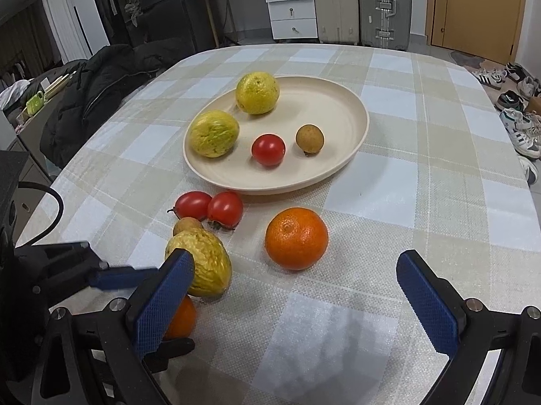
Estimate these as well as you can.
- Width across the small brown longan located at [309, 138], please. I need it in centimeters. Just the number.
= 2.7
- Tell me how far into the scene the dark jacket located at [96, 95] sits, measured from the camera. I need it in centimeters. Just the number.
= 56.3
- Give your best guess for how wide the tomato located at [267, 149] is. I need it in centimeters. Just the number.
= 3.3
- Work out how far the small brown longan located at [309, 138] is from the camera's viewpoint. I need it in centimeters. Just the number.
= 23.7
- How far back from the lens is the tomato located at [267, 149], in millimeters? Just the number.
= 227
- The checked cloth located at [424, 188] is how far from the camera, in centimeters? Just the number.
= 21.0
